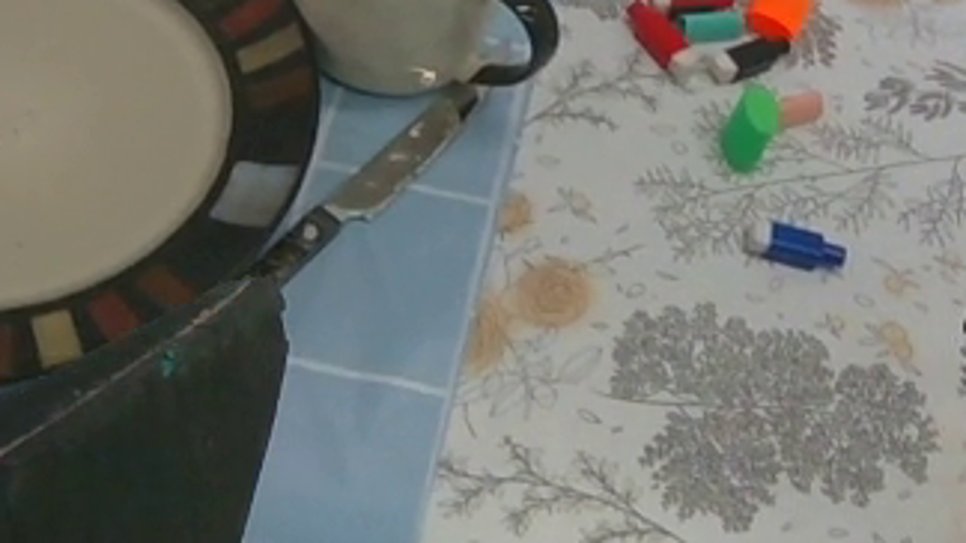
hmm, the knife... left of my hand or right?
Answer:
Left.
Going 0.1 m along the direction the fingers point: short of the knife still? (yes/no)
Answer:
Yes.
